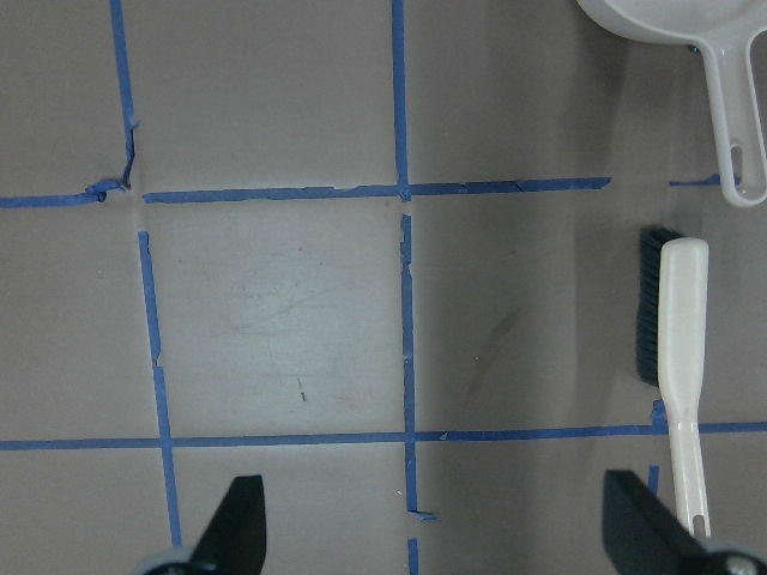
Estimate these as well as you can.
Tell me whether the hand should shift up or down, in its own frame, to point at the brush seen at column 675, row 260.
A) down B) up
B
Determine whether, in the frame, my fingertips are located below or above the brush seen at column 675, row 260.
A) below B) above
A
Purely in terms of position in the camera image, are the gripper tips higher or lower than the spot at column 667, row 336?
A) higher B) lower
B
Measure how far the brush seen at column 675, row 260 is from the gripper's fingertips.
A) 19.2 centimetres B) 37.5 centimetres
B
